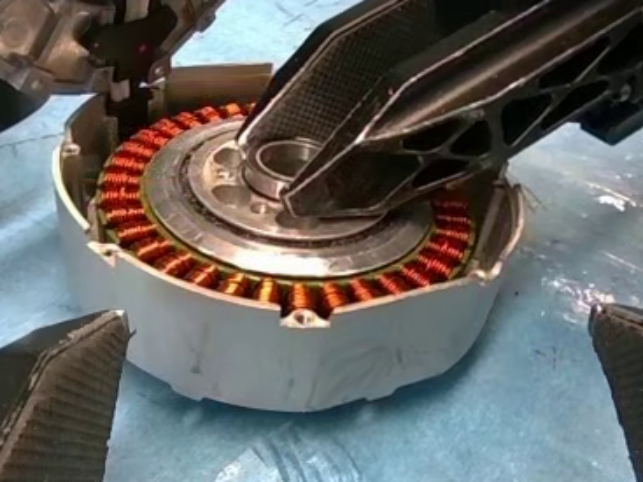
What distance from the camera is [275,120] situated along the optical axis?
0.14 m

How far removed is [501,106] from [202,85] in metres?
0.08

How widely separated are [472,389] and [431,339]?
3.0 cm

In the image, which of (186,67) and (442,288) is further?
(186,67)

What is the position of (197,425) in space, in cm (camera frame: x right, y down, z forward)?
(-2.3, 3.4, 12.4)

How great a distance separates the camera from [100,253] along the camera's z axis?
11.1 centimetres

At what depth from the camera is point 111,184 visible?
134mm

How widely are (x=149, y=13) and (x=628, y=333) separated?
4.39 inches

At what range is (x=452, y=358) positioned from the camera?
0.425ft

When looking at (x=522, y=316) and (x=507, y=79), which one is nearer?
(x=507, y=79)

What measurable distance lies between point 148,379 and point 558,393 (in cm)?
8.5

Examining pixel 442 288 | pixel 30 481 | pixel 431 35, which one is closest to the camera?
pixel 30 481

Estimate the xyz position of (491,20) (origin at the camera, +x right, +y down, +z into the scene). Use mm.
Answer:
(30, -39, 124)

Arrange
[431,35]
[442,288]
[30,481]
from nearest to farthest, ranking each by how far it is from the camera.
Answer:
[30,481]
[442,288]
[431,35]

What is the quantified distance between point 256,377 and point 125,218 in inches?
1.56

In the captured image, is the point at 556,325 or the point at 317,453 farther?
the point at 556,325

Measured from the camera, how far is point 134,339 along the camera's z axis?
11.6cm

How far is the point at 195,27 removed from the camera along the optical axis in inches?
6.27

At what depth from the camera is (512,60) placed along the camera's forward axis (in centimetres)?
11.9

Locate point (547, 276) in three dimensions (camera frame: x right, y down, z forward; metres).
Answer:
(0.059, 0.009, 0.181)

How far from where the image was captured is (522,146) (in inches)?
5.06

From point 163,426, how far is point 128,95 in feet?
0.24

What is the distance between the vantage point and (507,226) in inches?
5.23
